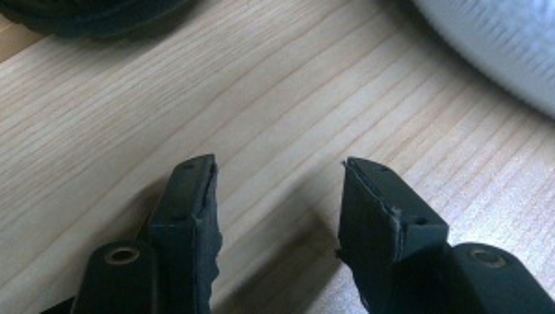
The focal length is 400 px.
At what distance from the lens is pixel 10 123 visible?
112 millimetres

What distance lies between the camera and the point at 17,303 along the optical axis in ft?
0.311

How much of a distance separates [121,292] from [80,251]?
0.173 ft

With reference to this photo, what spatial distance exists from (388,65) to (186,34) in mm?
67

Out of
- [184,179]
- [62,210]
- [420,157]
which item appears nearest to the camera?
[184,179]

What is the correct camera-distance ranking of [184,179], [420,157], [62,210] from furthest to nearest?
[420,157] → [62,210] → [184,179]

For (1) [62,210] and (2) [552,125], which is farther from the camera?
(2) [552,125]

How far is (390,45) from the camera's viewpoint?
14.2 centimetres

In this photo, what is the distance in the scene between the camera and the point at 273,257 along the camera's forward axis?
109 mm

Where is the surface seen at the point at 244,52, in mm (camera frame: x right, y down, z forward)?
(-11, -34, 132)

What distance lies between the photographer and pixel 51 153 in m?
0.111

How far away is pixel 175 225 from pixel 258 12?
0.094 m

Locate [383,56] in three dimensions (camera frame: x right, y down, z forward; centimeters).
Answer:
(3.5, -3.3, 13.9)

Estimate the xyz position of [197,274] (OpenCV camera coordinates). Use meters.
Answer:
(-0.015, 0.021, 0.071)

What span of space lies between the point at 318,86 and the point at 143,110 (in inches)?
2.17

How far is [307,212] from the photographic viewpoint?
116 mm

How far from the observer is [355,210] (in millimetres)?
89

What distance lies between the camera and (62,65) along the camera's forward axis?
4.77 inches

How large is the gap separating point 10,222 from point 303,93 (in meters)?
0.093

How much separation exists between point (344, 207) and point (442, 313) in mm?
32

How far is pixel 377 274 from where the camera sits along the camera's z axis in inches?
3.10

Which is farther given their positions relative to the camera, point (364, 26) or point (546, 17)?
point (364, 26)
